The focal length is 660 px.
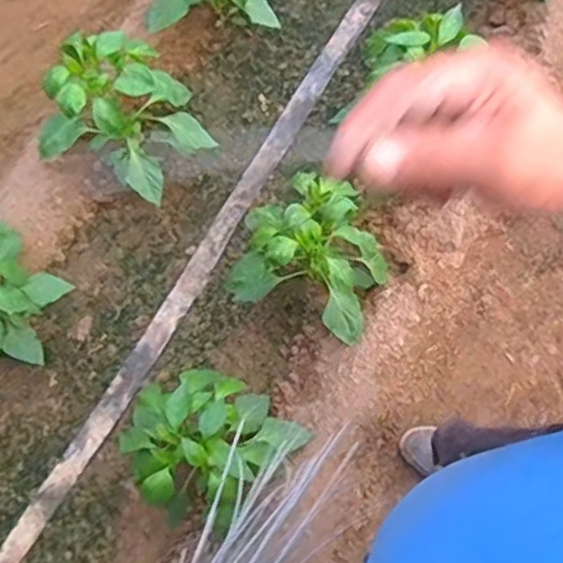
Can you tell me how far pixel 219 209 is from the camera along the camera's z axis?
1.583 metres

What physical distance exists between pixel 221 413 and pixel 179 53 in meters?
0.922

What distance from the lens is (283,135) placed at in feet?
5.308

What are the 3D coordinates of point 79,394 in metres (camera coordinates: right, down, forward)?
(-0.439, 0.248, 1.487)

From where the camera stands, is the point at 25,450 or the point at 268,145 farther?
the point at 268,145

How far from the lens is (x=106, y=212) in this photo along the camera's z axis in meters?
1.572

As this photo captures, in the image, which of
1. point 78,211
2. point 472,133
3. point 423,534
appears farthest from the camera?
point 78,211

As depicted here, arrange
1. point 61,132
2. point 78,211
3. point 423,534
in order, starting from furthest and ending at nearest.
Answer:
point 78,211 → point 61,132 → point 423,534

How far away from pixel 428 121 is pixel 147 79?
3.582 ft

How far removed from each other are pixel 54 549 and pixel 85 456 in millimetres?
188

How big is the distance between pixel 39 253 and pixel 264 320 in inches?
20.56

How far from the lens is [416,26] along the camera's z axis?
132.3 centimetres

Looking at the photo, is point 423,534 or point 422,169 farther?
point 423,534

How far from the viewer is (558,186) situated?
1.037 ft

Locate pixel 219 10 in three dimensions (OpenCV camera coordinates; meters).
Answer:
(-0.147, -0.662, 1.642)

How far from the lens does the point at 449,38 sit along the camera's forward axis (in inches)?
51.31

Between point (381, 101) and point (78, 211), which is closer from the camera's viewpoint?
point (381, 101)

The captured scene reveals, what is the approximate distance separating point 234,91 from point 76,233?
50.8 cm

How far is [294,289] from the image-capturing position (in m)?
1.476

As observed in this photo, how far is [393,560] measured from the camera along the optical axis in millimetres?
380

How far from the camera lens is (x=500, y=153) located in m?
0.310

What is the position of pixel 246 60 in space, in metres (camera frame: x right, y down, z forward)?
(-0.083, -0.547, 1.659)

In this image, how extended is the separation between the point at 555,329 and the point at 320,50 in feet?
2.866
